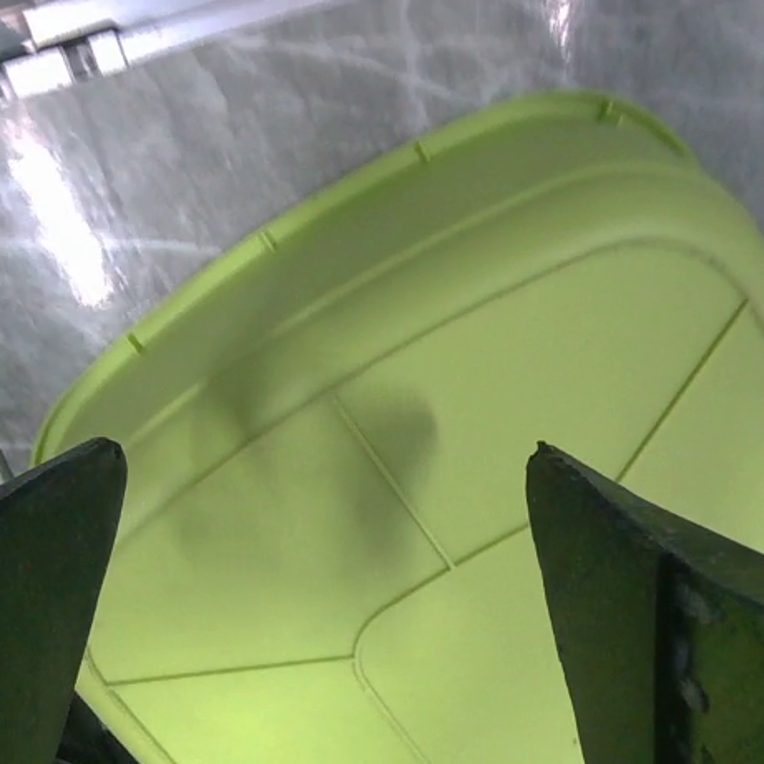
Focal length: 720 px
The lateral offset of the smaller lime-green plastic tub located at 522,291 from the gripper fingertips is 48 mm to the right.
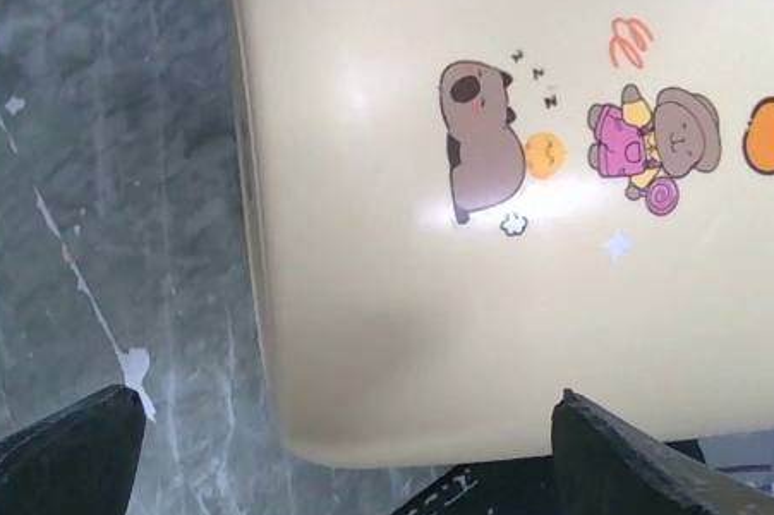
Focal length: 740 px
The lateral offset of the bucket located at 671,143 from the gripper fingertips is 82 mm to the right.
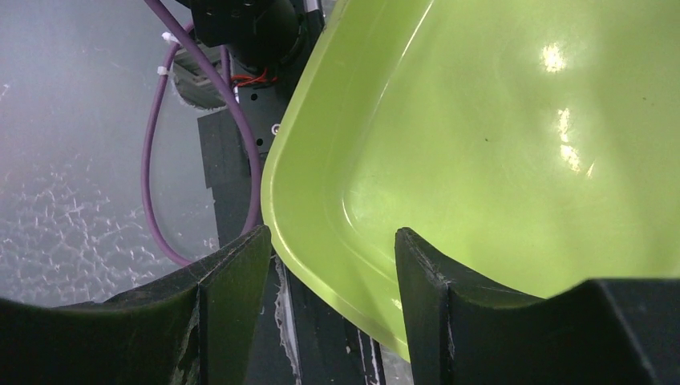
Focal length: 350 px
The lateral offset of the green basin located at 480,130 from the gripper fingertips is 106 mm to the right.
